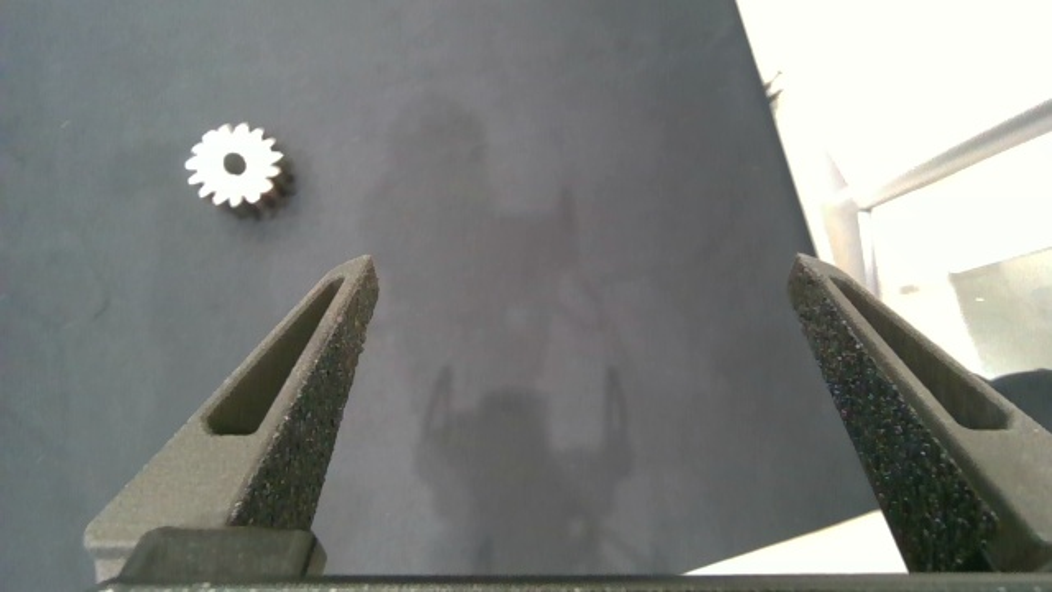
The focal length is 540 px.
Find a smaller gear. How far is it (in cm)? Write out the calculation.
Position in the image: (235, 163)
Opposite edges: (232, 127), (237, 206)
Size in pixels = √((237 − 232)² + (206 − 127)²) = 79 px
True size ≈ 4.8 cm
Depth = focal length × true size ÷ size in pixels = 540 × 4.8 ÷ 79 = 32.8 cm
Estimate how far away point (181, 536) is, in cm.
6.2
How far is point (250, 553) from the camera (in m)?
0.061
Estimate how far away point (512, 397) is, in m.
0.336
